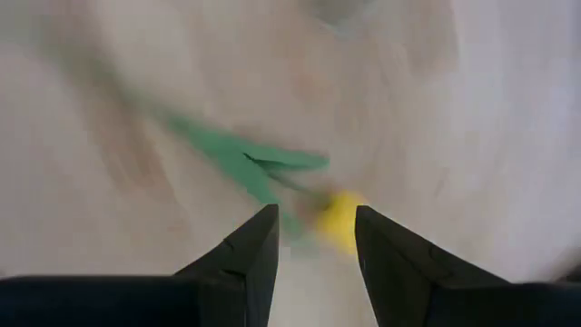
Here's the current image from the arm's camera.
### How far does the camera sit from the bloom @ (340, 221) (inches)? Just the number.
9.0

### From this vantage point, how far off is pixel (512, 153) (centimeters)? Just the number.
29.4

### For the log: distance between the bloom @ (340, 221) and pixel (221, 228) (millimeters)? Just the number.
92

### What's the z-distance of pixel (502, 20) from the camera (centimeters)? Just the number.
24.6

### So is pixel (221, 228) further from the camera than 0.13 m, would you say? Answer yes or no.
yes

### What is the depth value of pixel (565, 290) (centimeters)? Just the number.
3.5

